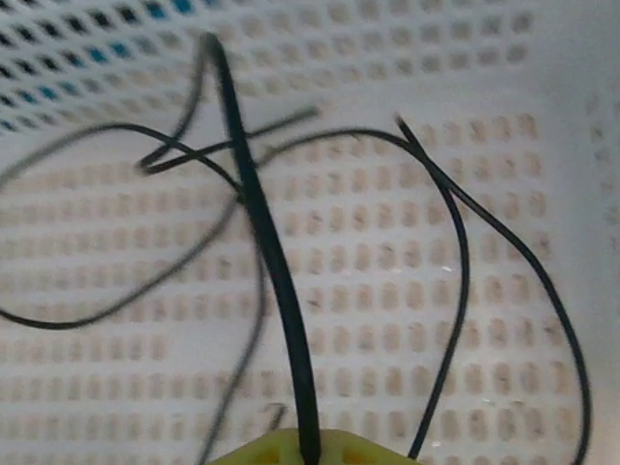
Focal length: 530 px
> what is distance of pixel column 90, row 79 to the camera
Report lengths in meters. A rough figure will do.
Roughly 0.22 m.
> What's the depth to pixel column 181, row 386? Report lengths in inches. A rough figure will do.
Roughly 8 in.
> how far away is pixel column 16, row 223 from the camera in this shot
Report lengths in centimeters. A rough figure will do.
Roughly 24 cm.
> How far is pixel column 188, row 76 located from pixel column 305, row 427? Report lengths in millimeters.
Roughly 173 mm.
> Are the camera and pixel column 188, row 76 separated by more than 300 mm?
Nope.
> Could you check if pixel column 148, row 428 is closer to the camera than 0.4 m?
Yep.
